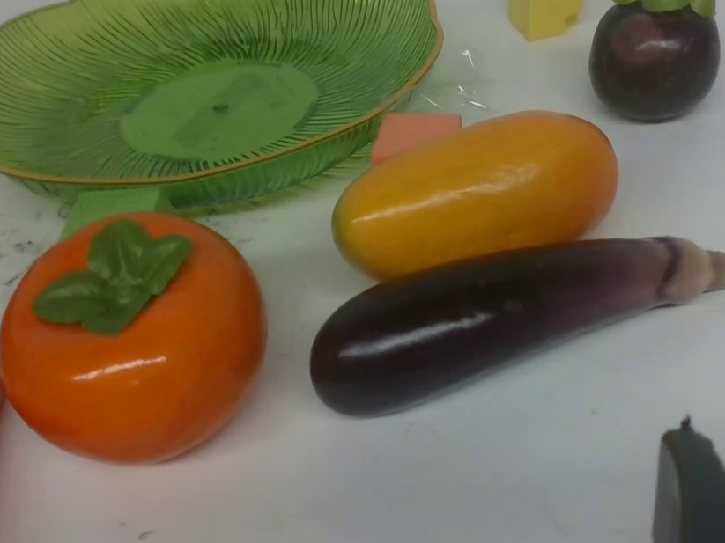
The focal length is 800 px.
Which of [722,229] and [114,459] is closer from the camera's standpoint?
[114,459]

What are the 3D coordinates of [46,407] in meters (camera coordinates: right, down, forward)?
(-0.090, 0.039, 0.242)

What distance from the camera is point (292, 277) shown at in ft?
1.12

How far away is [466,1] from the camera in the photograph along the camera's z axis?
52.5 centimetres

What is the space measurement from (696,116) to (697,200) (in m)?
0.07

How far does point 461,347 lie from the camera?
0.26 metres

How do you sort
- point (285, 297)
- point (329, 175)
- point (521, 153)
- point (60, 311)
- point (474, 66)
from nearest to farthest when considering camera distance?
point (60, 311) → point (521, 153) → point (285, 297) → point (329, 175) → point (474, 66)

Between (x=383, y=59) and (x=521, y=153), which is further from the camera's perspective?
(x=383, y=59)

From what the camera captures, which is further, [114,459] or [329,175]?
[329,175]

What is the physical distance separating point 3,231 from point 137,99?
0.383ft

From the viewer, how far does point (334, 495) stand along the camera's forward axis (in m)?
0.26

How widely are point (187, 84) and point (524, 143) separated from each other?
0.26 meters

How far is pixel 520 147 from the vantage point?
28.7 centimetres

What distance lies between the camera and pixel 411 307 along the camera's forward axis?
263 mm

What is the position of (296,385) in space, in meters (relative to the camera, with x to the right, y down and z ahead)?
(-0.024, 0.041, 0.294)

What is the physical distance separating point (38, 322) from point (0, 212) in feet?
0.58

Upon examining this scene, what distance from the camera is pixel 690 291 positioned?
0.927 feet

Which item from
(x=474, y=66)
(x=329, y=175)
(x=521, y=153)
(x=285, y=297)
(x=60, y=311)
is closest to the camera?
(x=60, y=311)

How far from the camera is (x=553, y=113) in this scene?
30.4 cm

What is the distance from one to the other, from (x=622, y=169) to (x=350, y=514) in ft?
0.69

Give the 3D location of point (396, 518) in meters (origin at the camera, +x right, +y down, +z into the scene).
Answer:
(0.011, 0.076, 0.245)

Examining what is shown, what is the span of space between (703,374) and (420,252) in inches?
4.27

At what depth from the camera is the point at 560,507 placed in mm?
238
